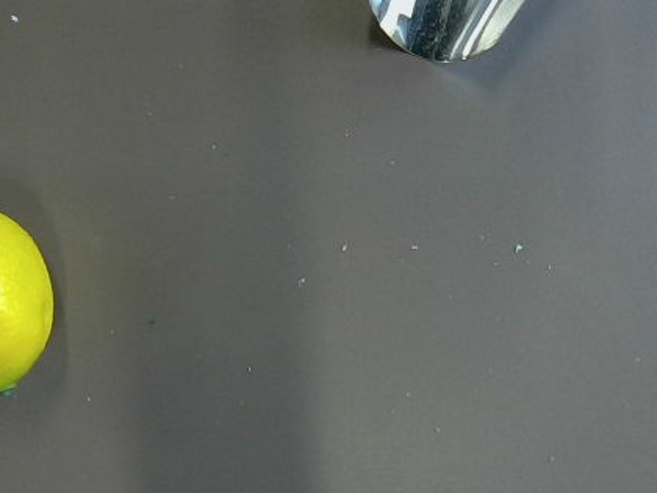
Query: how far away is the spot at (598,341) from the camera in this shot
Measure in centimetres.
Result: About 35.3 cm
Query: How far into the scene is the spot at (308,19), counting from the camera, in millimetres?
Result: About 367 mm
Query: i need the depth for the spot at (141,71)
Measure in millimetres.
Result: About 375 mm
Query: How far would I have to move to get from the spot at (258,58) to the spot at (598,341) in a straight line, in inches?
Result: About 8.7 in
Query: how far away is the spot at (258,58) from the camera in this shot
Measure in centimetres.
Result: About 37.0 cm
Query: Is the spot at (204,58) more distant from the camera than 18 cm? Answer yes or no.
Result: Yes
